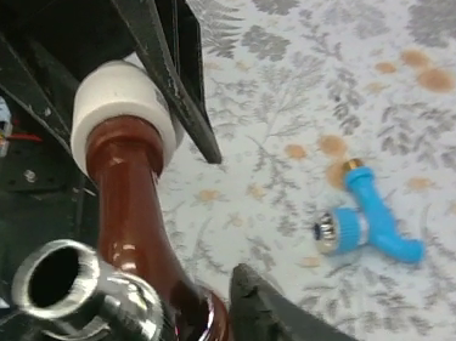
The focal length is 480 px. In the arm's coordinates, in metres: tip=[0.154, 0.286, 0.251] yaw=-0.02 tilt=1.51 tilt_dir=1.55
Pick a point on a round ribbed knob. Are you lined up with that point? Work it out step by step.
Round ribbed knob: at (110, 320)
Going straight down, the gripper lands at: (161, 275)
Error right in the picture ~ -0.007 m
Error up in the picture ~ -0.035 m
Picture right, in the arm's axes = (cos(yaw), sin(yaw)) = (cos(-0.02), sin(-0.02)) = (1.000, -0.020)
Picture up, in the arm's axes = (-sin(yaw), cos(yaw)) = (0.020, 1.000)
Move = error right * picture right + error up * picture up = -0.007 * (1.000, -0.020) + (-0.035) * (0.020, 1.000) = (-0.008, -0.035) m
Goal = tip + move = (0.154, 0.286) + (-0.008, -0.035) = (0.146, 0.251) m
Length of the move = sqrt((-0.008)**2 + (-0.035)**2) = 0.036 m
Lined up (within 0.02 m)? 0.036 >= 0.02, so no
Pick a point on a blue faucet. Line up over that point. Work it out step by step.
Blue faucet: at (342, 229)
Going straight down, the gripper lands at: (161, 275)
Error right in the picture ~ 0.134 m
Error up in the picture ~ 0.145 m
Picture right, in the arm's axes = (cos(yaw), sin(yaw)) = (cos(-0.02), sin(-0.02)) = (1.000, -0.020)
Picture up, in the arm's axes = (-sin(yaw), cos(yaw)) = (0.020, 1.000)
Move = error right * picture right + error up * picture up = 0.134 * (1.000, -0.020) + 0.145 * (0.020, 1.000) = (0.137, 0.142) m
Goal = tip + move = (0.154, 0.286) + (0.137, 0.142) = (0.291, 0.428) m
Length of the move = sqrt(0.137**2 + 0.142**2) = 0.197 m
Lined up to begin with (within 0.02 m)? 0.197 >= 0.02, so no
